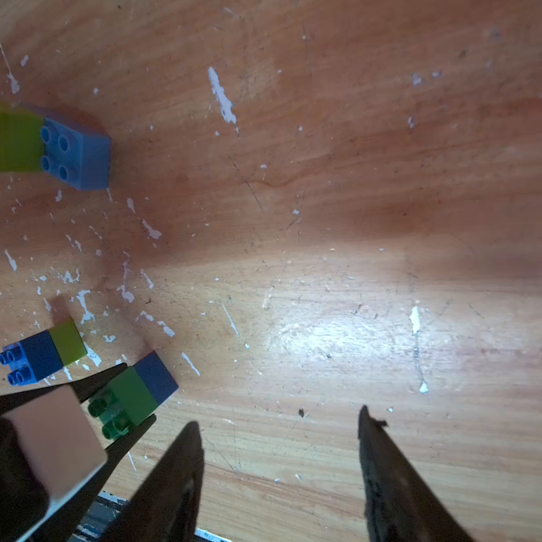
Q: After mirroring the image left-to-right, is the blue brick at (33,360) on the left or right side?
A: right
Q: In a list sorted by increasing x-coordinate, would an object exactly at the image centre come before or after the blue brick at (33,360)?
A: after
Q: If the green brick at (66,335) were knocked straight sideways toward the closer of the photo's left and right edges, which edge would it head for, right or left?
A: left
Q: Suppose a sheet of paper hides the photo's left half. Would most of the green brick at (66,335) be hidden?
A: yes
